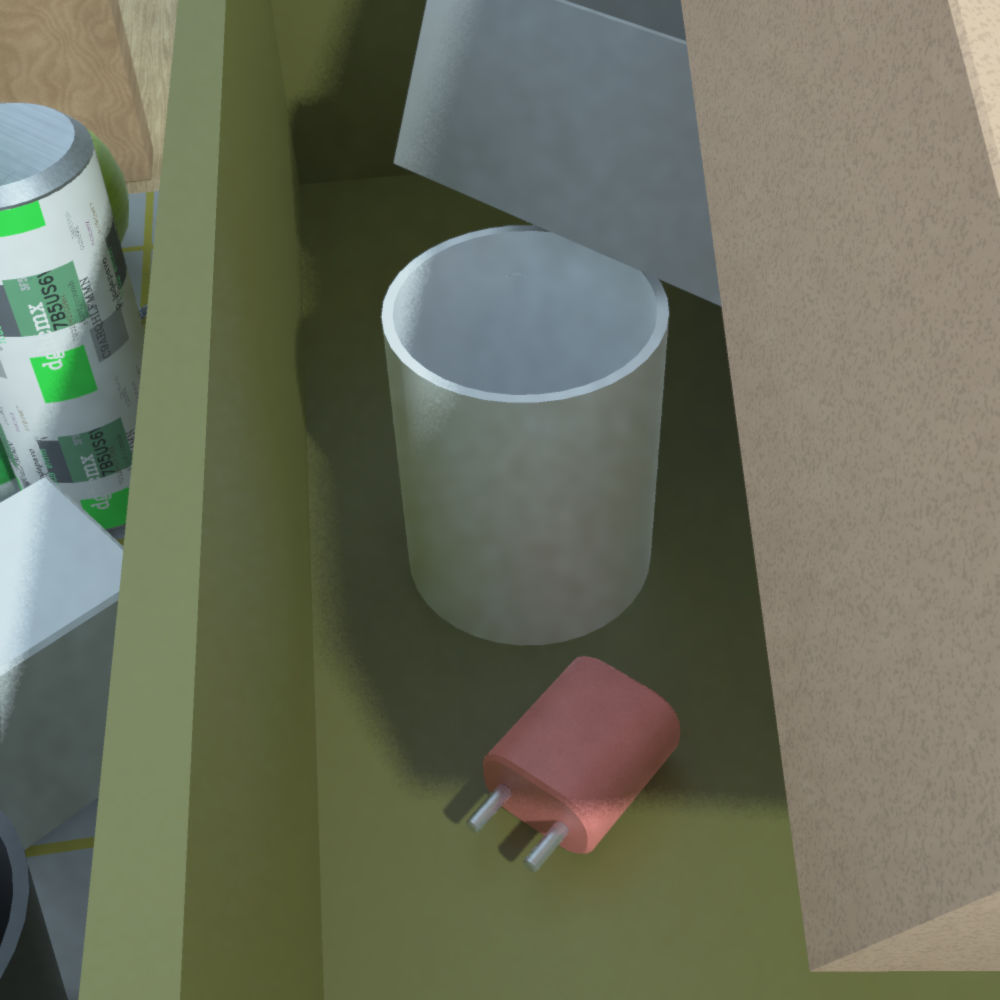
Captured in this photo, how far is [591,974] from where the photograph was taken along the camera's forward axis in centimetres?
34.4

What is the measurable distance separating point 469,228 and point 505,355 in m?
0.157

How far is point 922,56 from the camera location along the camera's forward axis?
0.184 m

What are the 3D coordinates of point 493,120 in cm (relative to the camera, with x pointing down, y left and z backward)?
(-10.8, 0.2, -39.1)

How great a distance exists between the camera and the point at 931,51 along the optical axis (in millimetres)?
182

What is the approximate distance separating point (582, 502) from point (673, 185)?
3.48 inches

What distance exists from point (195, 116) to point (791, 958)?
0.252 m

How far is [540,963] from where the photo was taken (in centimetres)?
34.6

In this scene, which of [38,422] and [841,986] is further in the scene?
[38,422]

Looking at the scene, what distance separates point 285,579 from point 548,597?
0.277ft

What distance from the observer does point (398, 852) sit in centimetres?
36.9

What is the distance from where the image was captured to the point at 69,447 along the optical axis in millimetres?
427

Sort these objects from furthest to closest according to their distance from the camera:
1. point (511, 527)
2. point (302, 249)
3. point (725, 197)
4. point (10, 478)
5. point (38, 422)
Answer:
point (302, 249), point (10, 478), point (38, 422), point (511, 527), point (725, 197)

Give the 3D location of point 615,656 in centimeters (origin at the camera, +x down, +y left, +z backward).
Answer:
(4.7, -3.5, -41.4)

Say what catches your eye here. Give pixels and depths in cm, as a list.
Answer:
- mug [526, 469]: 36.4 cm

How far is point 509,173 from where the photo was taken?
0.392 meters

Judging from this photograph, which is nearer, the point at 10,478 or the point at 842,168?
the point at 842,168

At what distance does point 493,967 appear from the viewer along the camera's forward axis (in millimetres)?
346
